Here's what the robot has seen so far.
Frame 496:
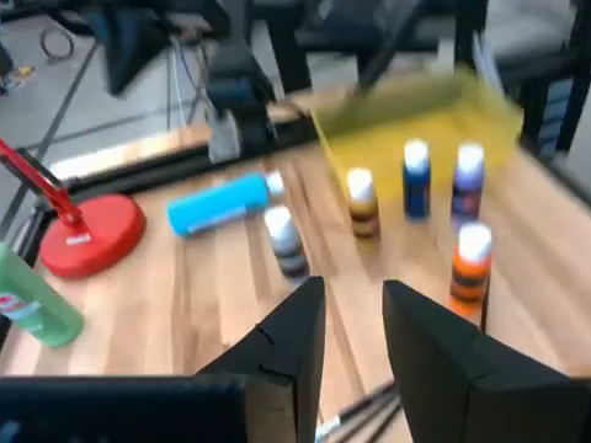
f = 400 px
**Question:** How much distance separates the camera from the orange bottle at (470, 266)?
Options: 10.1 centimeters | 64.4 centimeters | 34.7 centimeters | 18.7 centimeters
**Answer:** 34.7 centimeters

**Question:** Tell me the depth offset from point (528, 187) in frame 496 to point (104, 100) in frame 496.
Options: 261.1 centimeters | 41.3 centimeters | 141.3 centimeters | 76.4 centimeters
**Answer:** 261.1 centimeters

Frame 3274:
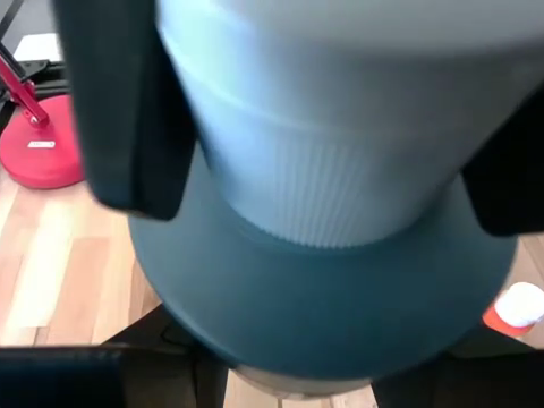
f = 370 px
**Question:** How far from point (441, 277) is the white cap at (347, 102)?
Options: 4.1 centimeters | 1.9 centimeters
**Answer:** 4.1 centimeters

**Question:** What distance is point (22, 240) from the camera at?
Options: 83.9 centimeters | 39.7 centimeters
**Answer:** 39.7 centimeters

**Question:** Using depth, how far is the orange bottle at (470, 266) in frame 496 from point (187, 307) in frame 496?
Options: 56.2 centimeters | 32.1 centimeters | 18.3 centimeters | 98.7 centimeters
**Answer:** 32.1 centimeters

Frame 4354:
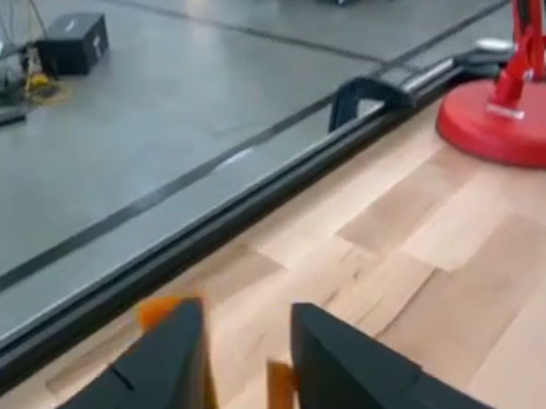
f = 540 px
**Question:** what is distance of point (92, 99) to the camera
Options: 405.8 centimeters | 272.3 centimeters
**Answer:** 272.3 centimeters

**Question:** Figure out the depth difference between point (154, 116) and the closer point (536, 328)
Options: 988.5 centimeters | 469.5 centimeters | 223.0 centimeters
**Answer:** 223.0 centimeters

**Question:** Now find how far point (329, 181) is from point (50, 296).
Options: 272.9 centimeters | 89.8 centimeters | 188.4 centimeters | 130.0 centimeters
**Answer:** 130.0 centimeters

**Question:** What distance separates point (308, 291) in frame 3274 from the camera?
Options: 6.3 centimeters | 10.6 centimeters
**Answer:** 6.3 centimeters

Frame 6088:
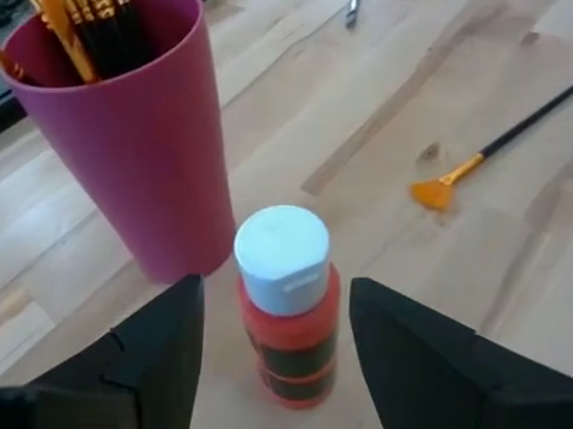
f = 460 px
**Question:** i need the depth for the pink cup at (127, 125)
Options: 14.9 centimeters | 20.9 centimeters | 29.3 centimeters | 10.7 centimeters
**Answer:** 14.9 centimeters

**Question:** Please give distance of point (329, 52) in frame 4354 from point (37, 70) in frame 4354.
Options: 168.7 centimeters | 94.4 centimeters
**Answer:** 168.7 centimeters

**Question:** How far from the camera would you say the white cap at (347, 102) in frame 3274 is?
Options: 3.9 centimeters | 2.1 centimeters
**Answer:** 3.9 centimeters

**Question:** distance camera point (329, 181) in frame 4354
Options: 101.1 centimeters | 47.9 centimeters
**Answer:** 47.9 centimeters

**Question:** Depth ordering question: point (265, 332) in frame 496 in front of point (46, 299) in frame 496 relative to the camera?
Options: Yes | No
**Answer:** Yes

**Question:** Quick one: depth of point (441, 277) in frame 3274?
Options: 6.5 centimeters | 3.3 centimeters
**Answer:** 6.5 centimeters

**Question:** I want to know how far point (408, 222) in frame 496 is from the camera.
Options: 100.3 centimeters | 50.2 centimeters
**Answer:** 50.2 centimeters

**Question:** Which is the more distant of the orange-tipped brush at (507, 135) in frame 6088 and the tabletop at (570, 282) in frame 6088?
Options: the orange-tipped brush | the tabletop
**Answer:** the orange-tipped brush

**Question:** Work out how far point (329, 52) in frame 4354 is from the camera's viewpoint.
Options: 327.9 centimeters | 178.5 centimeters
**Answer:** 327.9 centimeters

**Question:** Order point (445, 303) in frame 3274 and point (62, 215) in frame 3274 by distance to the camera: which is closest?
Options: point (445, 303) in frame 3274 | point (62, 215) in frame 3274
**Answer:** point (445, 303) in frame 3274

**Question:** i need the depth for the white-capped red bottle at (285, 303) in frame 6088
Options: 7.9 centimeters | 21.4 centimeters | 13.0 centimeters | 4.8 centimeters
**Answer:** 13.0 centimeters

